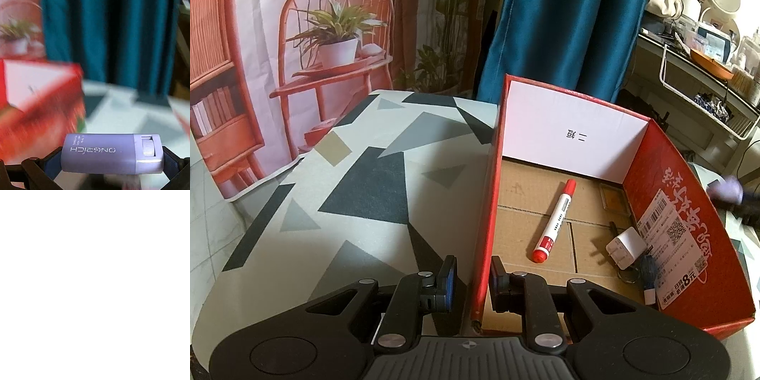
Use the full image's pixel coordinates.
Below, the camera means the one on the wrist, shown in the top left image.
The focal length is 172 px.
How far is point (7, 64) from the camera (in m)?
0.333
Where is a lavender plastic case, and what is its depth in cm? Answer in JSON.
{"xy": [111, 153], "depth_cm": 12.1}
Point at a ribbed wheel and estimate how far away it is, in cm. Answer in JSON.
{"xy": [148, 146], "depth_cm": 12.4}
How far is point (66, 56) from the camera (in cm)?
53.8
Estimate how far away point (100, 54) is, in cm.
48.7
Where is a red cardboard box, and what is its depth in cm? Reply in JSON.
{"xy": [6, 109], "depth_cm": 37.2}
